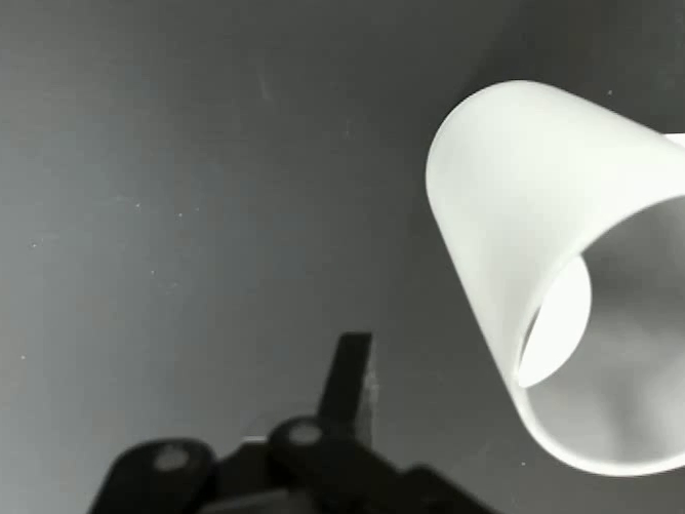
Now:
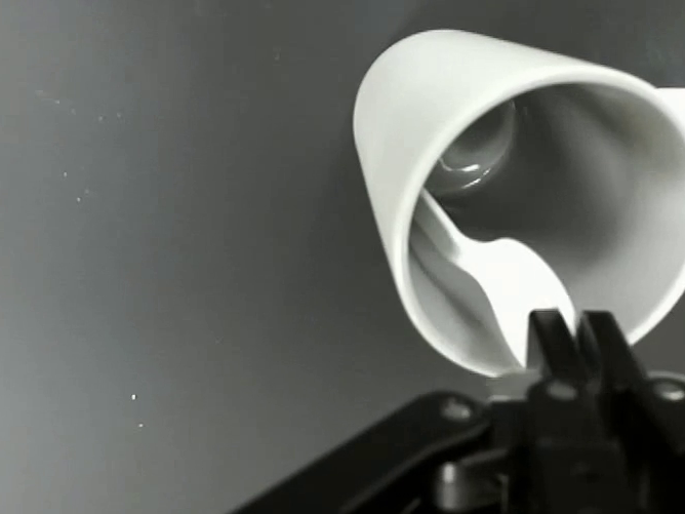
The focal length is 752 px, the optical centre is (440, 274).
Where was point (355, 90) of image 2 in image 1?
[426, 147]
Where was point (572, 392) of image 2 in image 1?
on the gripper
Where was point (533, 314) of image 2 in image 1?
moved
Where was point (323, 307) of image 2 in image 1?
[407, 356]
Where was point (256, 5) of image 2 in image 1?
[322, 78]
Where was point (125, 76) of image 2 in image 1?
[199, 163]
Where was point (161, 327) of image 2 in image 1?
[252, 393]
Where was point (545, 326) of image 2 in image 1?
on the gripper
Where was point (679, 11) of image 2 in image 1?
out of view
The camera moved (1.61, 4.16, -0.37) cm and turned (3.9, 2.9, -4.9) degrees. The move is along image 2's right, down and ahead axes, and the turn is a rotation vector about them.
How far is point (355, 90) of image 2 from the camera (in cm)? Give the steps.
Match in image 1: (426, 147)
Lens distortion: small
Corrected for the turn = (426, 147) rotated by (-3.9, -2.9, 4.9) degrees = (397, 197)
Shift in y = 197 − 90 = 107 px
Pixels from centre = 197 − 274 = -77 px
Depth = (focal length × move down − pixels from centre × move ahead) / shift = (752 × 4.16 − (-77) × (-0.37)) / 107 = (3128.32 − 28.49) / 107 = 3099.83 / 107 = 29.0 cm
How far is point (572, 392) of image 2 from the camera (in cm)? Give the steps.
Match in image 1: it moves with the camera, so can't triangulate
Estimated depth ≈ 12.7 cm
